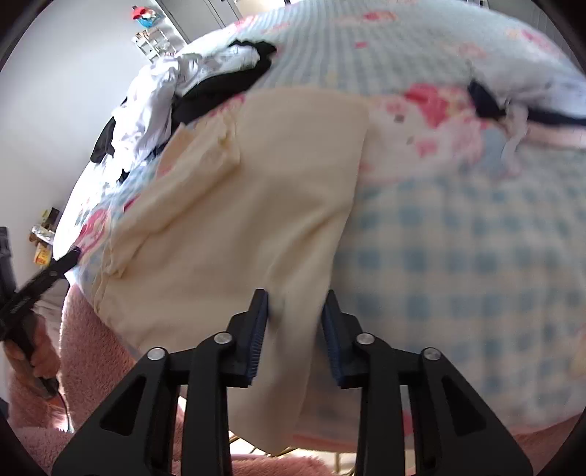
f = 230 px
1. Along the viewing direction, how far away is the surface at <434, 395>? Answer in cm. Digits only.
4.6
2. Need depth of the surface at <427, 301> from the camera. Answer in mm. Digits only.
112
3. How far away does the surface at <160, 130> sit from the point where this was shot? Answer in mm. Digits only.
335
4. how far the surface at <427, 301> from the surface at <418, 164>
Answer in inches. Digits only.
4.4
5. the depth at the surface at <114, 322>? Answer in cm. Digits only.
15.6
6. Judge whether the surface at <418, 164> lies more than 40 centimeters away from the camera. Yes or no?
no
